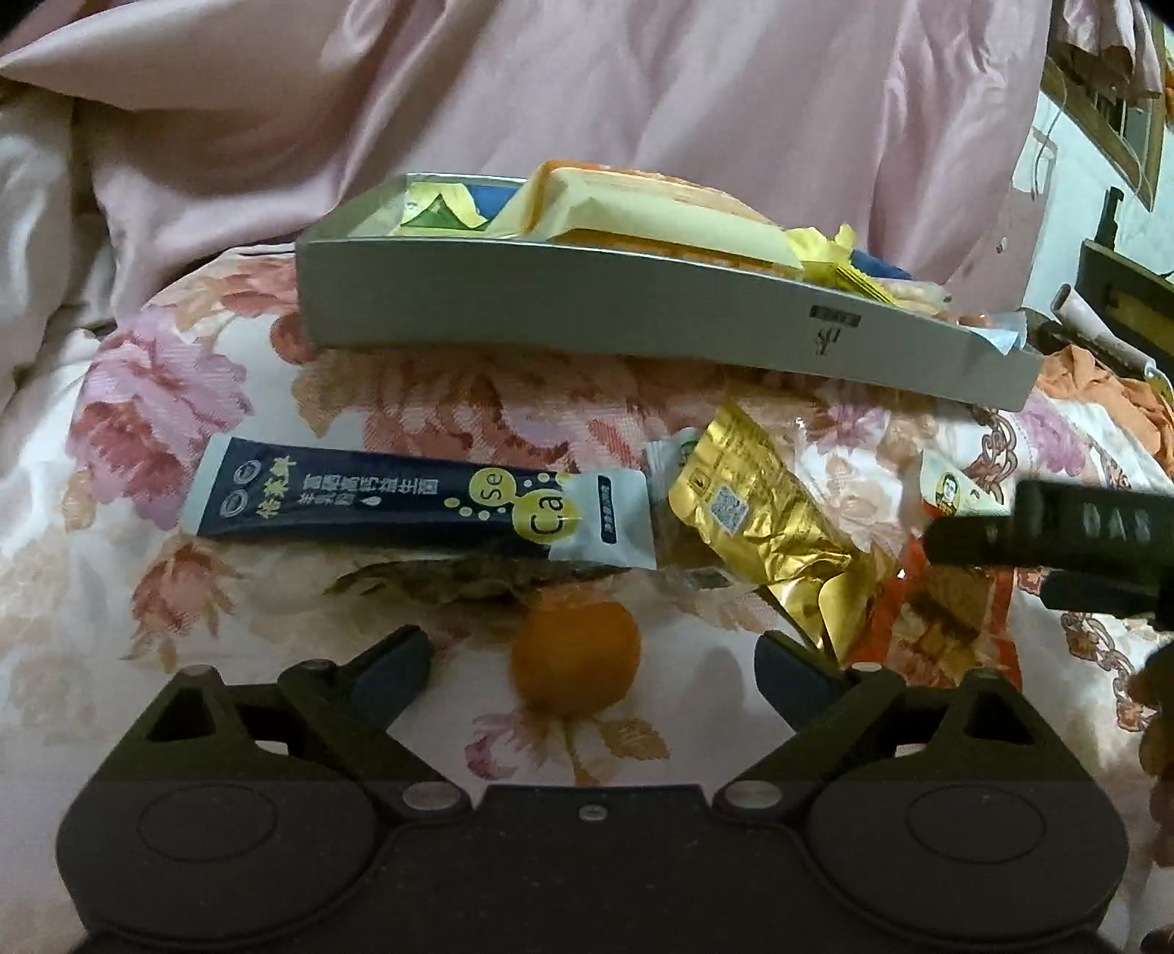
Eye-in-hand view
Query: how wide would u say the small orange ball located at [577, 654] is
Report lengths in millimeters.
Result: The width of the small orange ball located at [577, 654] is 34 millimeters.
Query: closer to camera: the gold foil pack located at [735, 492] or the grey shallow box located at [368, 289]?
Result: Of the grey shallow box located at [368, 289] and the gold foil pack located at [735, 492], the one nearer the lens is the grey shallow box.
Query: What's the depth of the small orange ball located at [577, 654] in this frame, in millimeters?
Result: From the lens, the small orange ball located at [577, 654] is about 139 millimeters away.
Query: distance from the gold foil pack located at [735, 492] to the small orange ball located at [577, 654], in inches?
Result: The distance of the gold foil pack located at [735, 492] from the small orange ball located at [577, 654] is about 3.0 inches.
